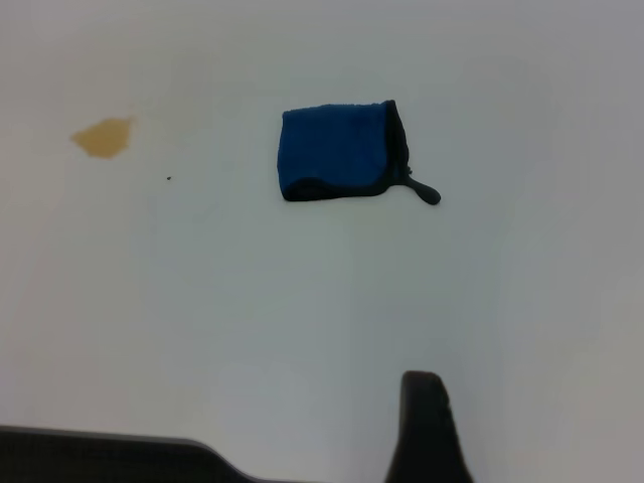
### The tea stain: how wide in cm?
5.1 centimetres

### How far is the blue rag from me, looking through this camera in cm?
59.2 centimetres

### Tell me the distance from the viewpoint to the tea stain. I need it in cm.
62.9 centimetres

